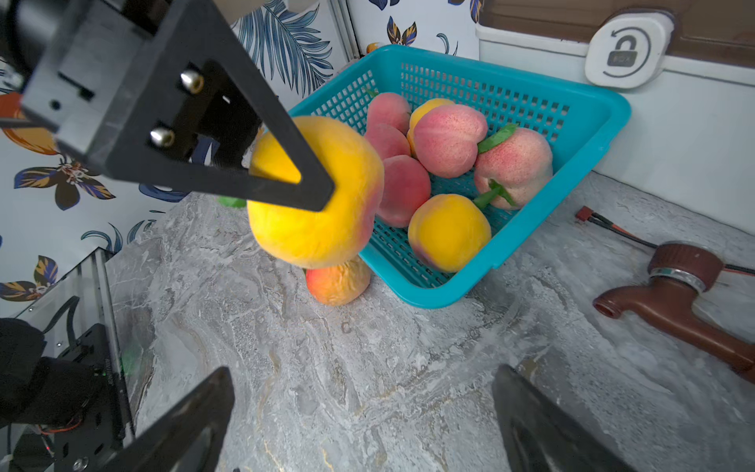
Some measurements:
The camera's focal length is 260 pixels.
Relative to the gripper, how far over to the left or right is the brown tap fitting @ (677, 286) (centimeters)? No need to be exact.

Right by 25 centimetres.

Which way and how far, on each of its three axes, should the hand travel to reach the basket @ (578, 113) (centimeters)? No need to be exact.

Right by 21 centimetres, up by 7 centimetres and forward by 22 centimetres.

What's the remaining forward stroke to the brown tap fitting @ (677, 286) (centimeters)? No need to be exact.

Approx. 11 centimetres.

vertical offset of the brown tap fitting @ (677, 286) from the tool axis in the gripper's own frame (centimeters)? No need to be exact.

Down by 4 centimetres.

